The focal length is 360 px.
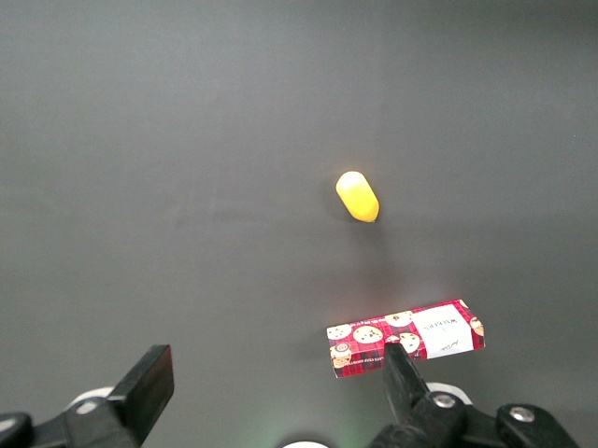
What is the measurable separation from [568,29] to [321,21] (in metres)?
0.356

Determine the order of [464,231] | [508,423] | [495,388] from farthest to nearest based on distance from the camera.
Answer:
1. [495,388]
2. [464,231]
3. [508,423]

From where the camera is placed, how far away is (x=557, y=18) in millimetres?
518

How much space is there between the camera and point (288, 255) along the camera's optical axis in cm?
60.3

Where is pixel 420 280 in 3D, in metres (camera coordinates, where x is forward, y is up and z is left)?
(0.608, -0.087, -0.199)

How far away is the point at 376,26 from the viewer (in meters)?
0.520

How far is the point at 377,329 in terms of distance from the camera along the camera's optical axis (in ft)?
1.941

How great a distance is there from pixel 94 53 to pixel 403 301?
61.9 cm

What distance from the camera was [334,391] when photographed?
658 mm

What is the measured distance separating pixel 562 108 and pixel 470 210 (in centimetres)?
20.1

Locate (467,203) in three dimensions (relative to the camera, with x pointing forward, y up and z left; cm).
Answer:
(58.1, 4.0, -26.7)

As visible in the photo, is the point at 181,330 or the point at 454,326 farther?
the point at 181,330

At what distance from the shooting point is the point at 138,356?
68.6 centimetres

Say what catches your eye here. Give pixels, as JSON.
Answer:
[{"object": "box", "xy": [406, 339]}]

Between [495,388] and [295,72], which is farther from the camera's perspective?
[495,388]

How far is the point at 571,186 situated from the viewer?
0.575m

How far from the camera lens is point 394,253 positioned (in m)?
0.599

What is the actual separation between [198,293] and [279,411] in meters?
0.271
